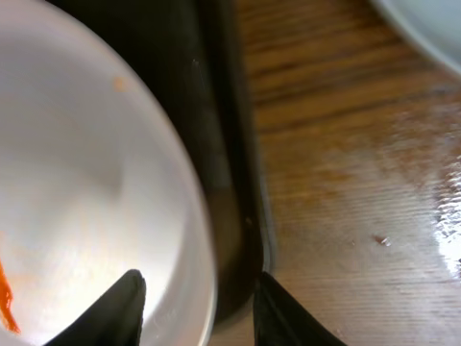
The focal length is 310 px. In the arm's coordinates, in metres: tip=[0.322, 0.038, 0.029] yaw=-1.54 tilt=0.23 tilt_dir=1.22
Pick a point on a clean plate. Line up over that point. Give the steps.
Clean plate: pixel (448, 30)
Where the gripper would land: (216, 224)
Error right in the image ≈ 0.066 m
Error up in the image ≈ 0.073 m
Image right, in the arm's axes = (cos(yaw), sin(yaw)) = (cos(-1.54), sin(-1.54)) = (0.031, -1.000)
Image up, in the arm's axes = (-sin(yaw), cos(yaw)) = (1.000, 0.031)
Move = error right * image right + error up * image up = 0.066 * (0.031, -1.000) + 0.073 * (1.000, 0.031) = (0.075, -0.064) m
Goal = tip + move = (0.322, 0.038) + (0.075, -0.064) = (0.397, -0.026) m
Length of the move = sqrt(0.075^2 + (-0.064)^2) = 0.099 m
Lined up before moving (within 0.02 m)? 0.099 >= 0.02, so no
